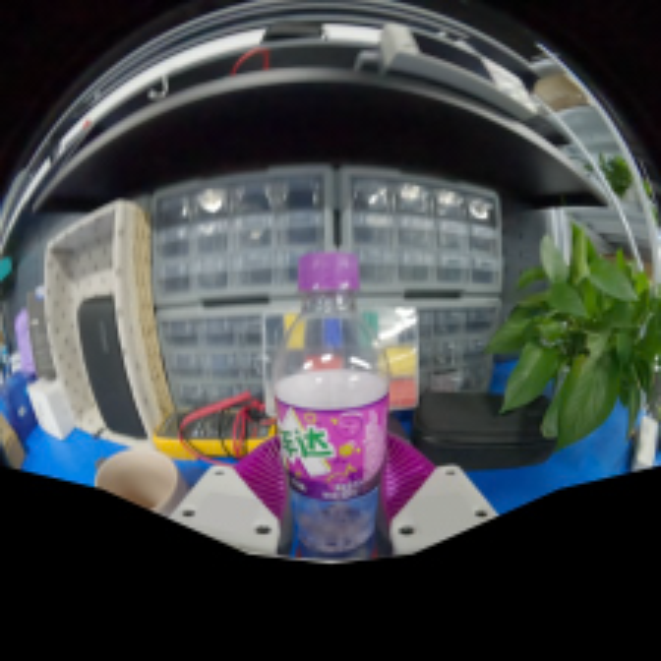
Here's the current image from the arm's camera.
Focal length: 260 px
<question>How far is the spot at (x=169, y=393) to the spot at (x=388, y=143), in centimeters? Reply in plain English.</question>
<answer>My estimate is 52.7cm.</answer>
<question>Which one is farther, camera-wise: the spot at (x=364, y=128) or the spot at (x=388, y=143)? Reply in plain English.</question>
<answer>The farther one is the spot at (x=388, y=143).</answer>
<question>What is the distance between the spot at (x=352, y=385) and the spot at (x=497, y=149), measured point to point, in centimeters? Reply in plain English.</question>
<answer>Roughly 40.7cm in a straight line.</answer>
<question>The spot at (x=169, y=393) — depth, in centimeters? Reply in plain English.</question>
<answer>The spot at (x=169, y=393) sits about 34.2cm away.</answer>
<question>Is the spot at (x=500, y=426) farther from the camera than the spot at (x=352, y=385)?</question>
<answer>Yes</answer>
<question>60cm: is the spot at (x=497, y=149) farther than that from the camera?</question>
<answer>No</answer>
